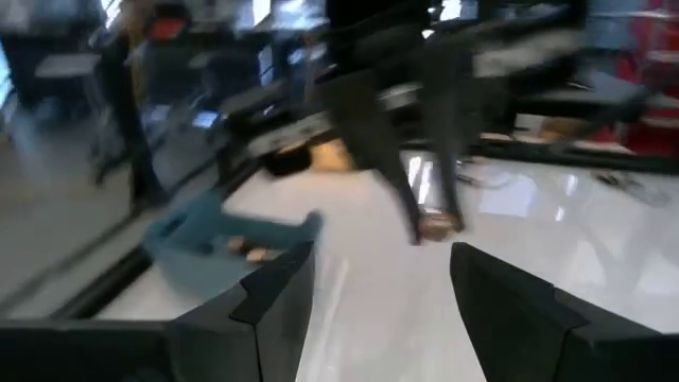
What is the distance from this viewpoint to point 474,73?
0.505 ft

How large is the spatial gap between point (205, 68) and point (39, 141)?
154.4 centimetres

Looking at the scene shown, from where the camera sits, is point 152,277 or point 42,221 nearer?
point 152,277

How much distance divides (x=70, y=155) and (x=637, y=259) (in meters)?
3.38

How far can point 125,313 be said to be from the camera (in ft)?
0.97

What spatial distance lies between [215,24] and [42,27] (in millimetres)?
1833

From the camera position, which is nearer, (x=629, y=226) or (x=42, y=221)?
(x=629, y=226)

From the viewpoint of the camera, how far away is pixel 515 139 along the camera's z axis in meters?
0.65

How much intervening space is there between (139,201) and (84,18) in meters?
1.67

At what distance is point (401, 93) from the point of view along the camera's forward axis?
147 mm

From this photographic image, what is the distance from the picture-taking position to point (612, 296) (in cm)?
32.2

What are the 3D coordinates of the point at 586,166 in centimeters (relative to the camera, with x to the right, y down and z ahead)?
(42.7, -5.0, 59.7)

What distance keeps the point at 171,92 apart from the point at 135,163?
1311mm

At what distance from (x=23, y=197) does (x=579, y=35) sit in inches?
111.82

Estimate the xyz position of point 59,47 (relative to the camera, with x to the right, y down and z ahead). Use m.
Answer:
(-2.297, -1.199, 2.768)

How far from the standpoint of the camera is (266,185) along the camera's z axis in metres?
0.51

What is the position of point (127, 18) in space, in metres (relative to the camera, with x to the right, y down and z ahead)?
(-1.185, -0.972, 1.879)

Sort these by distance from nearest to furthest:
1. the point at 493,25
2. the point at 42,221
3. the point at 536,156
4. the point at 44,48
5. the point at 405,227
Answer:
the point at 493,25 → the point at 405,227 → the point at 536,156 → the point at 42,221 → the point at 44,48

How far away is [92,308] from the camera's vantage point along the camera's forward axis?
292 mm

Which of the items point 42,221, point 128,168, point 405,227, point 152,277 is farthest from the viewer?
point 128,168

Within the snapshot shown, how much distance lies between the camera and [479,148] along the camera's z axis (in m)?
0.64

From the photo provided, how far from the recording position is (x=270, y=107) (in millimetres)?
182

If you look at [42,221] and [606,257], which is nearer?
[606,257]
